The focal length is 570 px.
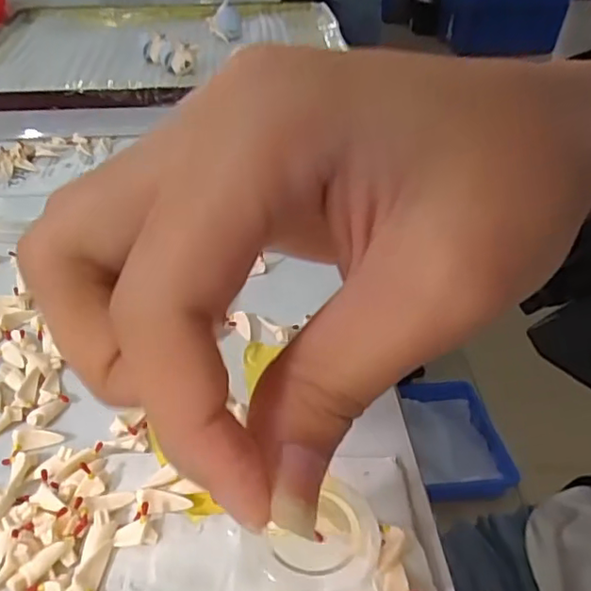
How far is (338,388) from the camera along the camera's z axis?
10.5 centimetres

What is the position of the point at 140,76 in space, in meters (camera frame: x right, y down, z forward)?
(-0.128, -0.176, 0.464)

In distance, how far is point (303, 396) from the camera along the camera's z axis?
0.106 metres

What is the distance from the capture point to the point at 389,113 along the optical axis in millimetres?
95

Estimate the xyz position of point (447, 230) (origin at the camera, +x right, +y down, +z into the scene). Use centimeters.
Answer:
(2.4, -1.0, 9.8)

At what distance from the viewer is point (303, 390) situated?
10.6 centimetres

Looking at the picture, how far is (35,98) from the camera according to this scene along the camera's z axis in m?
0.384

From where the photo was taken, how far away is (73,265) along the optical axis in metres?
0.100

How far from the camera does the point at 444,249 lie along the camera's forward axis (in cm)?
9.8

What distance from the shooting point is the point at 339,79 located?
3.74 inches

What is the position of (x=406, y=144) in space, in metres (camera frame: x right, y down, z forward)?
(0.017, -0.024, 0.097)

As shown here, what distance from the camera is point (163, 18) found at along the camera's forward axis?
0.569 m
